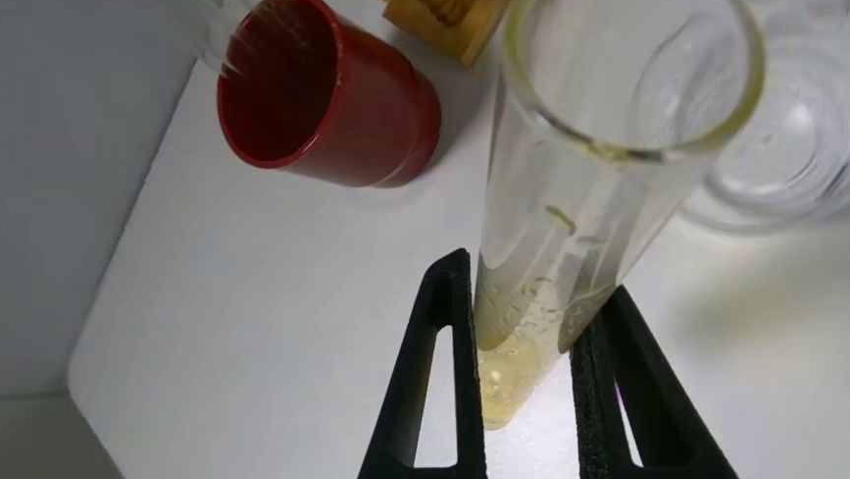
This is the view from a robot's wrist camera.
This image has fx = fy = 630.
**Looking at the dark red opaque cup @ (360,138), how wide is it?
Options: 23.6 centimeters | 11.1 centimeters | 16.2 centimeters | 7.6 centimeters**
7.6 centimeters

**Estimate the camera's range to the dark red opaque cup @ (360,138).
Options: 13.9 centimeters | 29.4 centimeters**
29.4 centimeters

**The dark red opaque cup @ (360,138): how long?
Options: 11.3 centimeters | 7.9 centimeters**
11.3 centimeters

